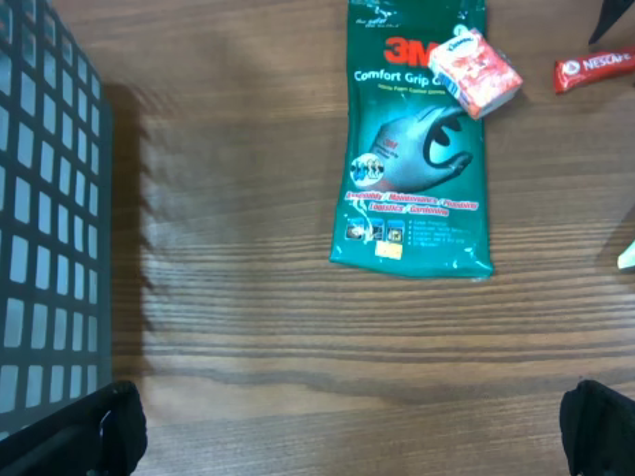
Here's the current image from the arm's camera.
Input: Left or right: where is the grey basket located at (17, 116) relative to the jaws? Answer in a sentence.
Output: With the gripper as reference, the grey basket located at (17, 116) sits to the left.
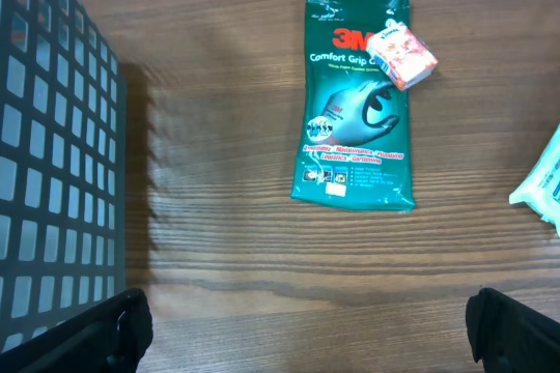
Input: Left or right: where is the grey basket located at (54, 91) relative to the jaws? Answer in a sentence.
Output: With the gripper as reference, the grey basket located at (54, 91) sits to the left.
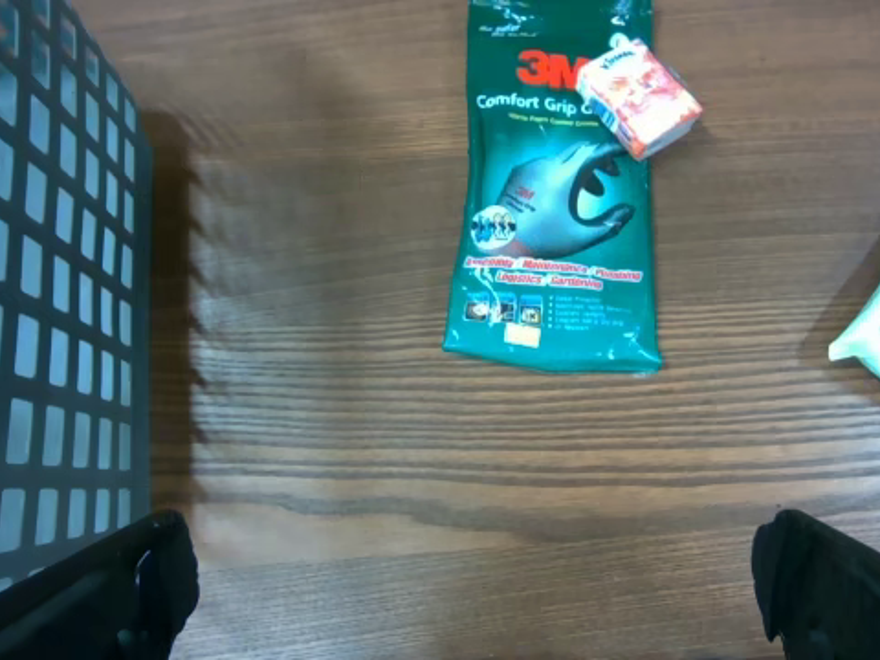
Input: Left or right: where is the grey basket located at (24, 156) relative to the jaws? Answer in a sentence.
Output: With the gripper as reference, the grey basket located at (24, 156) sits to the left.
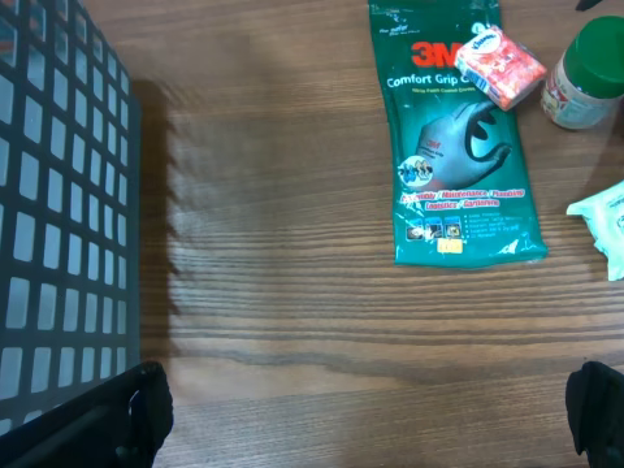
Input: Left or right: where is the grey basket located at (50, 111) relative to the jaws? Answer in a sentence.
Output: With the gripper as reference, the grey basket located at (50, 111) sits to the left.
